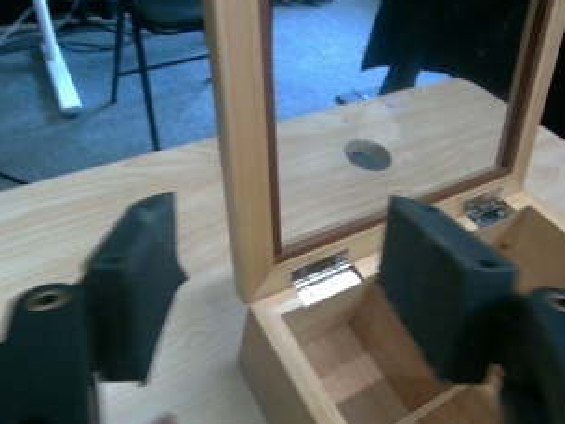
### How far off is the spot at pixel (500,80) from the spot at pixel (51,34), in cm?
~159.2 centimeters

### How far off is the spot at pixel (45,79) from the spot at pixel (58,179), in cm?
~137.3 centimeters

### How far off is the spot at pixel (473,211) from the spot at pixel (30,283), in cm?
~31.0 centimeters

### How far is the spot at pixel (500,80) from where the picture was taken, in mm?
~271 millimeters

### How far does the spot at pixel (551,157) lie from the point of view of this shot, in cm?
~48.0 centimeters

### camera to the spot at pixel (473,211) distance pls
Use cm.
~28.4 centimeters

